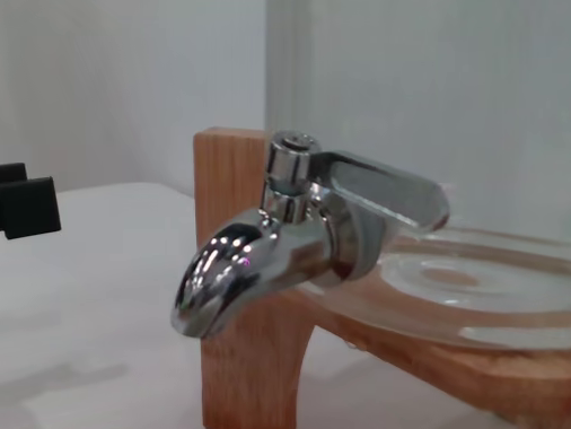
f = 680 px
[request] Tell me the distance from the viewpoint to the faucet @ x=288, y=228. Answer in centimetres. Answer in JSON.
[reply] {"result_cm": 19.5}
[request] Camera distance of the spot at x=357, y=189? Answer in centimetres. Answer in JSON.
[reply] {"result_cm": 16.9}
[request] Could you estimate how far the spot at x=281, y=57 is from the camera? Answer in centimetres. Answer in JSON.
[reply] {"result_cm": 22.6}
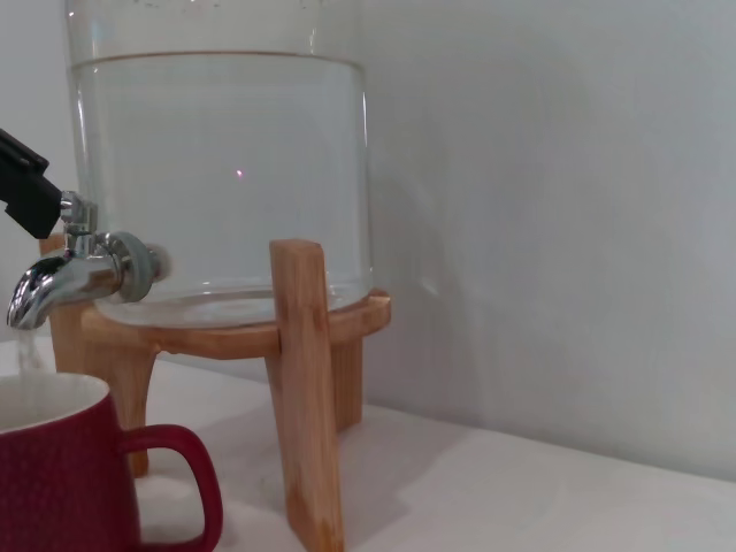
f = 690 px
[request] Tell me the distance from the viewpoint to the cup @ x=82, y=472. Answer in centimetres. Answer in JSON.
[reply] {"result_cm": 26.5}
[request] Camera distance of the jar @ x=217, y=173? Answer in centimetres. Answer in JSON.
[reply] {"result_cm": 32.5}
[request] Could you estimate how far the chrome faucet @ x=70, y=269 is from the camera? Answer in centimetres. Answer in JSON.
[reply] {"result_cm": 30.9}
